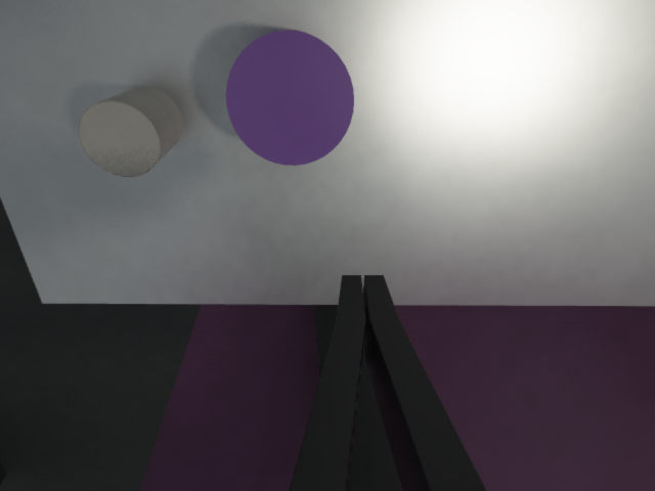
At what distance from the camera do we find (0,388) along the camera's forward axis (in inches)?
61.14

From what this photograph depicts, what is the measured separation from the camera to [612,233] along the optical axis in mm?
279

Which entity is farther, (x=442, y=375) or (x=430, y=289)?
(x=442, y=375)

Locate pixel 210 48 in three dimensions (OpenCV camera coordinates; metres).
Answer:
(-0.062, -0.104, 0.198)

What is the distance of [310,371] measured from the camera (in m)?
0.68

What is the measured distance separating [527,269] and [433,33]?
7.37 inches

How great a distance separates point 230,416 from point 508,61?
59.2 centimetres

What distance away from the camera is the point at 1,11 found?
0.18 m

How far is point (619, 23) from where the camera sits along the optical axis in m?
0.21

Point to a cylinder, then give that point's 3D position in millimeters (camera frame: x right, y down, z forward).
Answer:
(290, 97), at (-17, -68, 172)

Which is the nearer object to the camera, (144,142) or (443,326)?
(144,142)

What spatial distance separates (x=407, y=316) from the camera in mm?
833

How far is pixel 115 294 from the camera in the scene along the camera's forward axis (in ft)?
0.89

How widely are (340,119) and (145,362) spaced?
1.65 meters

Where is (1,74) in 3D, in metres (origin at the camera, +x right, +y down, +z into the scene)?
(-0.171, -0.090, 0.196)

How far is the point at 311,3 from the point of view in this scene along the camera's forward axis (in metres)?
0.19

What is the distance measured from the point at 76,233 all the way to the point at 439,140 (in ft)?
0.79

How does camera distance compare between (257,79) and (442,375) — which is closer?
(257,79)
